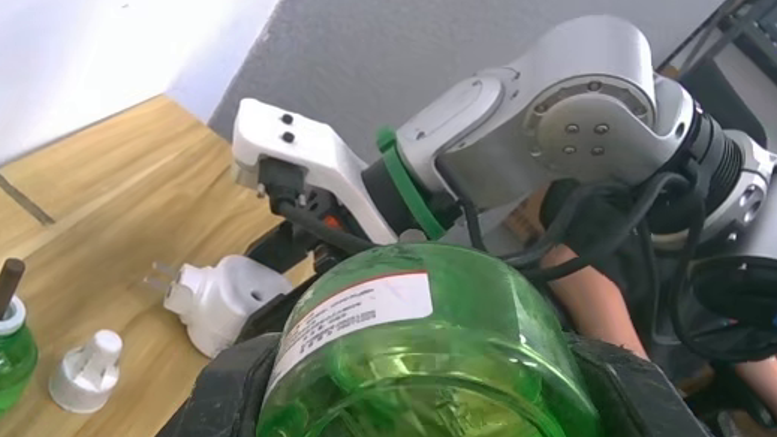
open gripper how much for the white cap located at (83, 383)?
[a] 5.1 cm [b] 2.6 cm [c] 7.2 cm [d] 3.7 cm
b
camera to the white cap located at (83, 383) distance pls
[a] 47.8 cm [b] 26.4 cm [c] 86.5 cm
b
